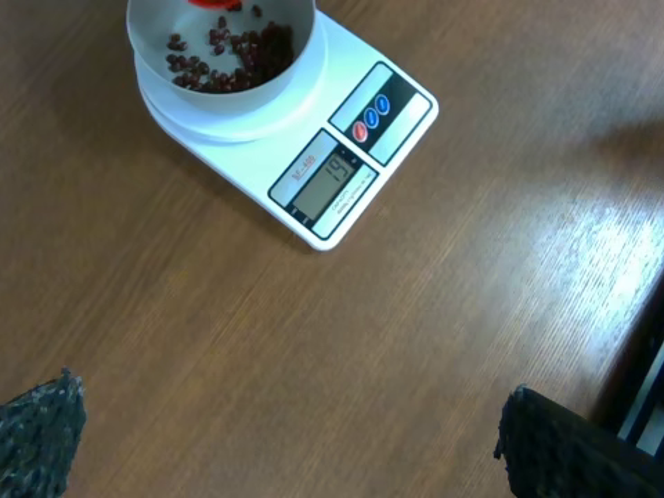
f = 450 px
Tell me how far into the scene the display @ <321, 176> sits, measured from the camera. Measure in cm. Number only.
33.2
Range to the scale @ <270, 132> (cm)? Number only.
32.4
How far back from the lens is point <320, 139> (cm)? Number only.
33.6
